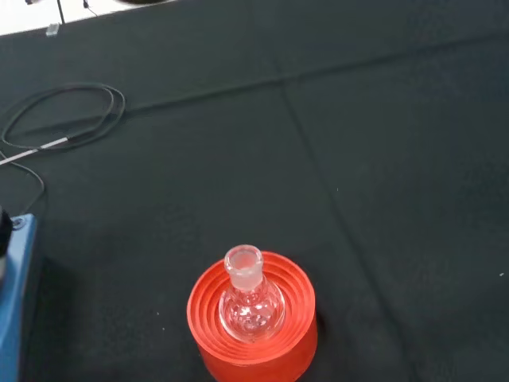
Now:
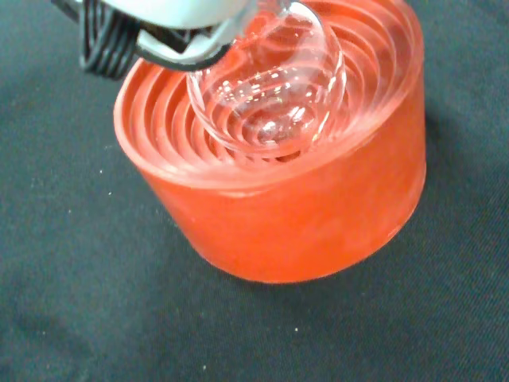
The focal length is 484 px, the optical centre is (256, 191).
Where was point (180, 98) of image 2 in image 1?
[213, 300]
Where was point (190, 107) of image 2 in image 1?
[217, 307]
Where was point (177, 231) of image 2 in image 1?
[199, 358]
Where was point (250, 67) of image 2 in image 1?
[247, 301]
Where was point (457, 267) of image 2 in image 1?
out of view
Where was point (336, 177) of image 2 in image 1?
[276, 361]
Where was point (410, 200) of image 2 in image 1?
[306, 363]
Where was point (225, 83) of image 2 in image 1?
[235, 306]
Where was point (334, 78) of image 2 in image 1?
[280, 312]
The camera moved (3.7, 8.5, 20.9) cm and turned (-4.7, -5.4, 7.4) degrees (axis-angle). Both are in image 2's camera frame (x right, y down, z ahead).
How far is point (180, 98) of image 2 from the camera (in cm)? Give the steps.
In image 1: (213, 300)
Lens distortion: small
With the camera's turn undone = (213, 300) rotated by (4.7, 5.4, -7.4) degrees = (271, 260)
Parallax in y = 260 − 98 = 162 px
Pixels from centre = 260 − 191 = 69 px
Depth = (focal length × move down − pixels from centre × move ahead) / parallax = (484 × 8.5 − 69 × 20.9) / 162 = (4114 − 1442.1) / 162 = 2671.9 / 162 = 16.5 cm
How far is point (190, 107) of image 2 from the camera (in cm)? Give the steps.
In image 1: (217, 307)
Lens distortion: small
With the camera's turn undone = (217, 307) rotated by (4.7, 5.4, -7.4) degrees = (275, 267)
Parallax in y = 267 − 107 = 160 px
Pixels from centre = 267 − 191 = 76 px
Depth = (focal length × move down − pixels from centre × move ahead) / parallax = (484 × 8.5 − 76 × 20.9) / 160 = (4114 − 1588.4) / 160 = 2525.6 / 160 = 15.8 cm
